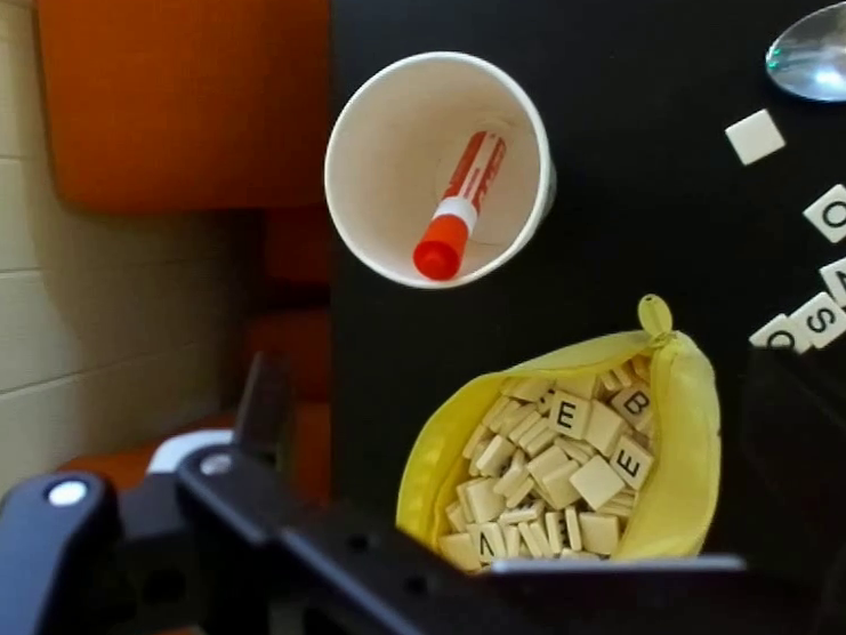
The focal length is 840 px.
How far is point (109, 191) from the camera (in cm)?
58.3
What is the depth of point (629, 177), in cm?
40.0
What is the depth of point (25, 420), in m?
0.60
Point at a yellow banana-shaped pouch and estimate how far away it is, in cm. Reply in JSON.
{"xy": [690, 439], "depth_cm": 34.9}
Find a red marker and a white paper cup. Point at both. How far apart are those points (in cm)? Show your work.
Red marker: pixel (465, 202), depth: about 33.5 cm
White paper cup: pixel (376, 155), depth: about 36.0 cm
Gap across the image: about 4.2 cm
Depth gap = 36.0 - 33.5 = 2.5 cm
Total distance = sqrt(gap across the image^2 + depth gap^2) = sqrt(4.2^2 + 2.5^2) = 4.9 cm
